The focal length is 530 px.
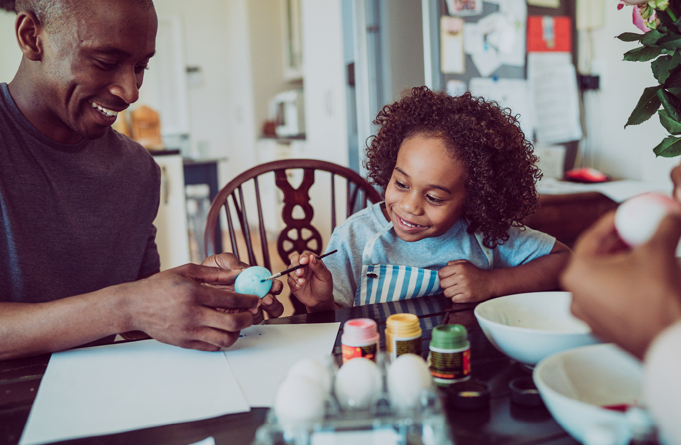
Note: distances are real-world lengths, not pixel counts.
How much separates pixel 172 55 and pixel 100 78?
530 cm

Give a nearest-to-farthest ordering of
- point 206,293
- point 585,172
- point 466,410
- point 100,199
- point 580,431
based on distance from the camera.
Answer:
point 580,431 → point 466,410 → point 206,293 → point 100,199 → point 585,172

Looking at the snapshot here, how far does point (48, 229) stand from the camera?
110cm

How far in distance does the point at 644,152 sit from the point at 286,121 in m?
3.00

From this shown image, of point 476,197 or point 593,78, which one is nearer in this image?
point 476,197

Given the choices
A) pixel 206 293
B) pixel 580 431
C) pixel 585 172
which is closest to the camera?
pixel 580 431

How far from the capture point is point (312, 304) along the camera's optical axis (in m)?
1.11

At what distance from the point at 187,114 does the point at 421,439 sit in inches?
235

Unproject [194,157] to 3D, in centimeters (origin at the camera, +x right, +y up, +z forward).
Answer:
(-108, 48, 395)

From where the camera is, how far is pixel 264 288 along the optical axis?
93 centimetres

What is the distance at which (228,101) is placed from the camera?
6235 mm

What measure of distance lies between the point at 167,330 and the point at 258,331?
183 mm

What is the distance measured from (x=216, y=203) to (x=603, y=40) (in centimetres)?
198

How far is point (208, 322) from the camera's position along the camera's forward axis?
776mm

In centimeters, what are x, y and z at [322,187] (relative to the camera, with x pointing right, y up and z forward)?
(-13, 24, 375)

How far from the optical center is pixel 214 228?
51.5 inches

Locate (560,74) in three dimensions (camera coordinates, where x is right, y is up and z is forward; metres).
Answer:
(1.02, 0.69, 2.47)

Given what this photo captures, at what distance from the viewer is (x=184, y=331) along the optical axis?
0.78 metres

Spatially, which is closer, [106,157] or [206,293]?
[206,293]

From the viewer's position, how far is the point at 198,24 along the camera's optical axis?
19.6ft

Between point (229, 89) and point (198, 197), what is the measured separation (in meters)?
2.20

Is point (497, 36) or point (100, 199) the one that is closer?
point (100, 199)

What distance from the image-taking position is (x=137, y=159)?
134 cm
